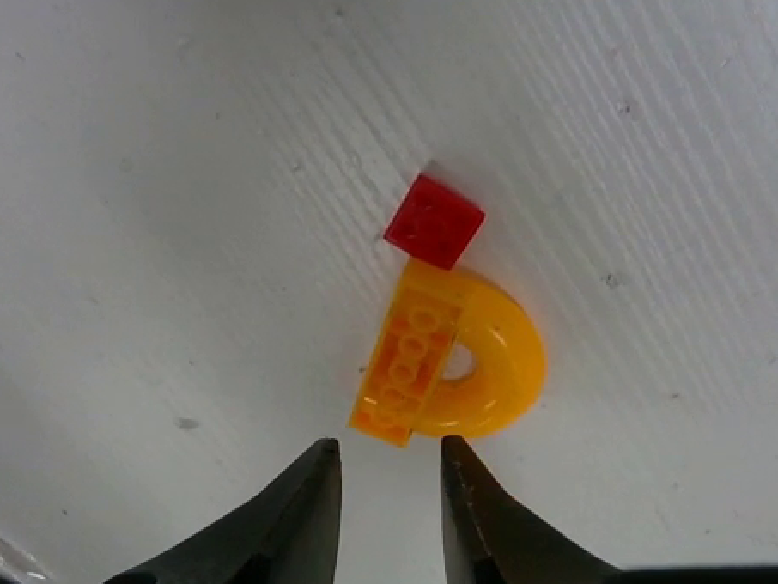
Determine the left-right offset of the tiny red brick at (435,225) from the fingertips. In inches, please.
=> right by 0.4 in
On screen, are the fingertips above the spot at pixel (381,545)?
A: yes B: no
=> A
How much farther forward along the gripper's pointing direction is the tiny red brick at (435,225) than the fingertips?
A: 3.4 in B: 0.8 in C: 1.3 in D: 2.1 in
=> C
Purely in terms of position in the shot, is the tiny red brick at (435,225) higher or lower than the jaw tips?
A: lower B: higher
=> B
